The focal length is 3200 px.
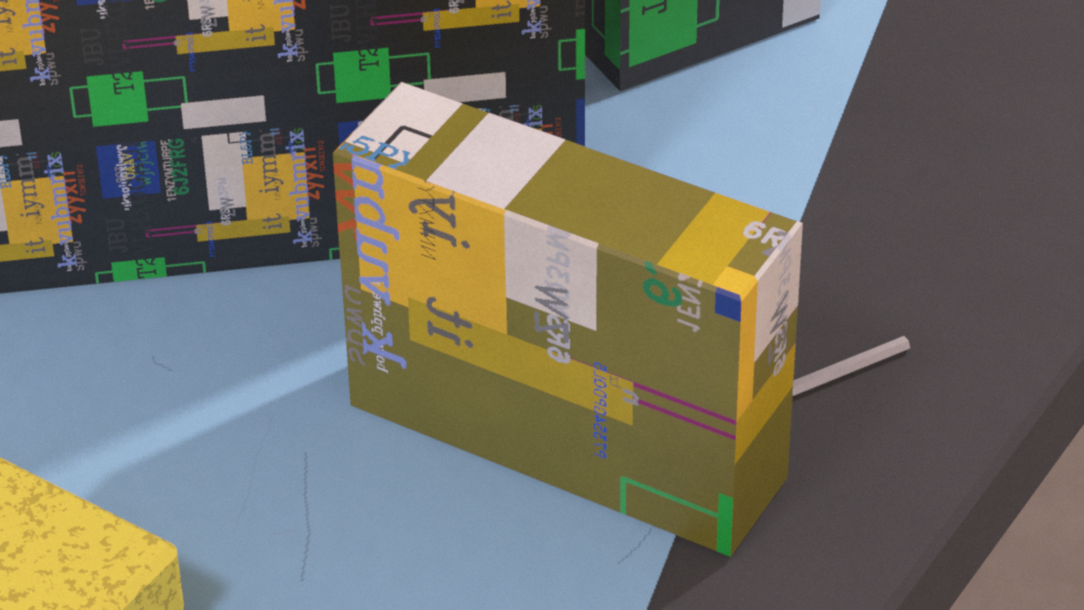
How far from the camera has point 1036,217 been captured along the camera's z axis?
732 millimetres

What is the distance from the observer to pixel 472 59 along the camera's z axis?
0.69 meters

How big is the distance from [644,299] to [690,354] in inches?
0.56

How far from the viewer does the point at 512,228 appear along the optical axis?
0.62 metres

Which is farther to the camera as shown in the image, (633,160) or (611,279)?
(633,160)

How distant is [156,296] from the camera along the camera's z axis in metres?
0.71

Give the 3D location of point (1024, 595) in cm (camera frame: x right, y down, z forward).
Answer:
(28.2, 17.0, 187.2)

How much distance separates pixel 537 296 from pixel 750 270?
1.86 inches

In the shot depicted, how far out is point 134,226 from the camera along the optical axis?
70.7 cm

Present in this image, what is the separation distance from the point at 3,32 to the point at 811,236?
189 millimetres

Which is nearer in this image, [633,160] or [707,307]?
[707,307]

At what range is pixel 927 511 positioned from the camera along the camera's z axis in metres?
0.66

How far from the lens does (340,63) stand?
68.5cm

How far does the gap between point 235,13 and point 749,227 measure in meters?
0.13

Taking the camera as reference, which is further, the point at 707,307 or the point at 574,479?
the point at 574,479

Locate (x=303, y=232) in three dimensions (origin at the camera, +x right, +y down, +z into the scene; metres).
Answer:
(-0.053, -0.016, 0.715)

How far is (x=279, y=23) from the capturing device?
675 mm
